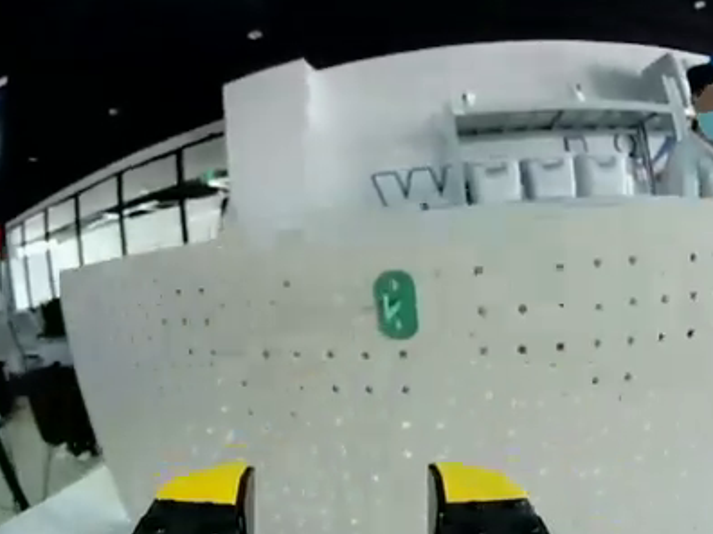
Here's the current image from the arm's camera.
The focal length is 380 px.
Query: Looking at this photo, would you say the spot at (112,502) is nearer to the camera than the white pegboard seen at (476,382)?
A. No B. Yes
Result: A.
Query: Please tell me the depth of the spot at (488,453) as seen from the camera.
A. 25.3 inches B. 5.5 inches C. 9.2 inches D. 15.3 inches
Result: C.
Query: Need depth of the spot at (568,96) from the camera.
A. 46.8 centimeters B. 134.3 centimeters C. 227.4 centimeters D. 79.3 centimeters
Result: C.
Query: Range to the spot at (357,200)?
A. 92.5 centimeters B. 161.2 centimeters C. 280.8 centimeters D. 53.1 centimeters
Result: C.
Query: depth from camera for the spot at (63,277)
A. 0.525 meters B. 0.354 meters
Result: B.
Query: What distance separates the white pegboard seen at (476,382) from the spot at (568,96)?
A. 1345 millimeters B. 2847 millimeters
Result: B.
